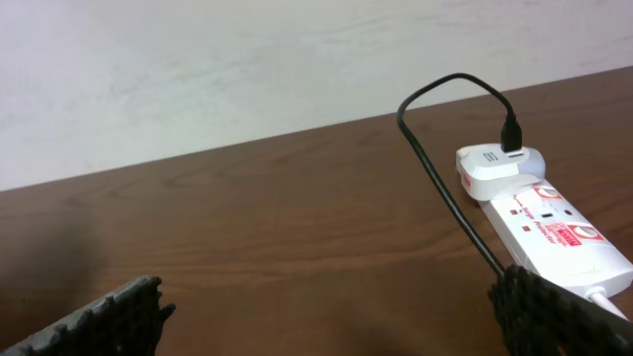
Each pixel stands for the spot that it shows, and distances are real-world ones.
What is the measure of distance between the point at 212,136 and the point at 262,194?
0.735ft

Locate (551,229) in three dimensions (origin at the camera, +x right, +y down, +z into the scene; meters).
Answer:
(0.192, 0.042, 0.272)

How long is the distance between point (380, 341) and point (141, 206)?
43.0cm

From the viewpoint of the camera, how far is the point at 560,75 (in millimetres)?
564

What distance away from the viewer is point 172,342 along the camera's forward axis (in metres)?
0.30

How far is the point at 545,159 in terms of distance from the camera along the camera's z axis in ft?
1.28

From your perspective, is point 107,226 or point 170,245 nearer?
point 170,245

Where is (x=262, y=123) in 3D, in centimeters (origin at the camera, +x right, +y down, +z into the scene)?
(-9.9, -10.0, 62.0)

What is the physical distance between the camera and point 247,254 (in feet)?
1.22

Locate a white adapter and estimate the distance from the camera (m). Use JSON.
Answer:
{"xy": [497, 164], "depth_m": 0.309}

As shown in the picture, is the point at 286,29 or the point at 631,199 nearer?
the point at 631,199

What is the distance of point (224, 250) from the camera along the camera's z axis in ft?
1.28

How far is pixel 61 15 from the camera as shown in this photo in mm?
535

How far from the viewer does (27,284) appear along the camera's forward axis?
426mm

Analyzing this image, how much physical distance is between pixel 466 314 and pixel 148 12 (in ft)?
1.93

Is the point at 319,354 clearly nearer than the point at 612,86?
Yes

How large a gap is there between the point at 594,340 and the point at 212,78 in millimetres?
600

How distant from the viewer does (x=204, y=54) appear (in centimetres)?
55.9
